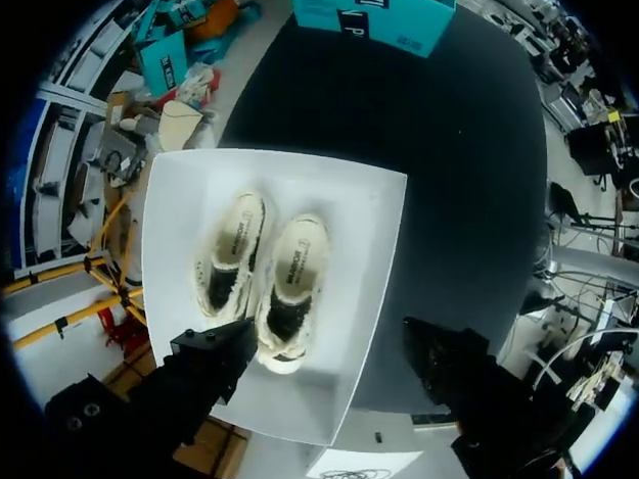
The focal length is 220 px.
What's the range from the camera to the surface at (428, 73)? Answer: About 287 millimeters
Between the surface at (360, 418) and the surface at (264, 208), which is further from where the shot was taken? Answer: The surface at (360, 418)
Could you check if the surface at (417, 305) is closer to the camera than 720 millimeters? Yes or no? Answer: Yes
How much distance lies between the surface at (417, 305) and the surface at (421, 141), point to point? Answer: About 277 millimeters
please estimate depth for the surface at (406, 150) Answer: About 308 millimeters
I'm wondering how far the surface at (360, 418) is from the surface at (406, 150). Answer: About 1354 millimeters
At what distance from the camera does the surface at (421, 141) appear? Answer: About 304 millimeters
